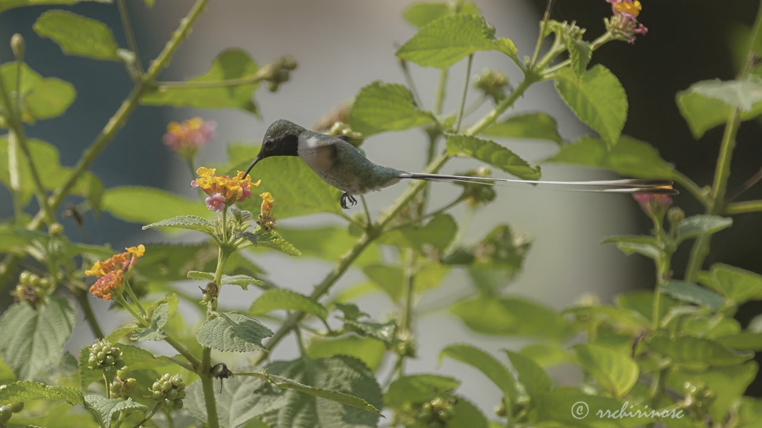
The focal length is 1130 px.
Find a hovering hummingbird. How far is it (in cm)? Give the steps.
Location: (381, 176)
Edge pixels: (259, 152), (677, 192)
Size in the image = sqrt((677 - 259)**2 + (192 - 152)**2) = 420 px
True size ~ 13.6 cm
Depth = focal length * true size / size in the image = 1130 * 13.6 / 420 = 36.6 cm
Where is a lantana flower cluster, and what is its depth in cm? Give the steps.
Location: (223, 187)
Edge pixels: (190, 183), (258, 185)
Size in the image = sqrt((258 - 190)**2 + (185 - 183)**2) = 68 px
True size ~ 2.0 cm
Depth = focal length * true size / size in the image = 1130 * 2.0 / 68 = 33.2 cm
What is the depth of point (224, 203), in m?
0.338
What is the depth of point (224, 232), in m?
0.341
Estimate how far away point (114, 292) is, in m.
0.347
